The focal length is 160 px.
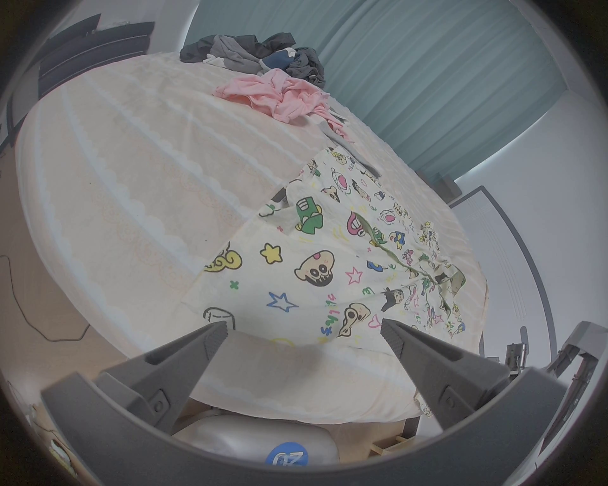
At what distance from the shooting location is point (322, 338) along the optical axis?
0.150 meters

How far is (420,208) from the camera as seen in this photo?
24.78 inches

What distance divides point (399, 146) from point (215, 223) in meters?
1.702

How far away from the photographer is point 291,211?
0.536 ft

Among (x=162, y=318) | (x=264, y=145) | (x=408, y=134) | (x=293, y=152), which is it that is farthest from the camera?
(x=408, y=134)

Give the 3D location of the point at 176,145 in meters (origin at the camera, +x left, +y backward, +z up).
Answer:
(0.159, -0.154, 0.122)

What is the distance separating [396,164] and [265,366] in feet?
3.464

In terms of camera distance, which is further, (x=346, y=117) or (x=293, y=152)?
(x=346, y=117)

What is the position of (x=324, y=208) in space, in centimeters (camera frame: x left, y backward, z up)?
(-2.6, -20.4, 4.4)

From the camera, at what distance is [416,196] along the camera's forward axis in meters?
0.708

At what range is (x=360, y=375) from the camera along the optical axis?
151 millimetres

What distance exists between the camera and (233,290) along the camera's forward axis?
0.424ft

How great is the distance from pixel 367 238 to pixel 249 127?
0.281 m

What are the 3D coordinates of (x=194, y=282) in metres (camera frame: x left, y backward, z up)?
(0.088, -0.116, -0.031)

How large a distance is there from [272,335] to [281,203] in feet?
0.477

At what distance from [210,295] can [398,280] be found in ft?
0.865

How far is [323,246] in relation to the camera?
0.187 metres

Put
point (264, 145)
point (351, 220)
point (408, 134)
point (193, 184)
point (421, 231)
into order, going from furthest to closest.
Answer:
point (408, 134), point (421, 231), point (264, 145), point (351, 220), point (193, 184)

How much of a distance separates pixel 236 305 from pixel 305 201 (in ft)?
0.441

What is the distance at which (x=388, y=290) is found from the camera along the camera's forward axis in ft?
0.726

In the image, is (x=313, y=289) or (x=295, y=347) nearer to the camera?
(x=295, y=347)

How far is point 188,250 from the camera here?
122 millimetres
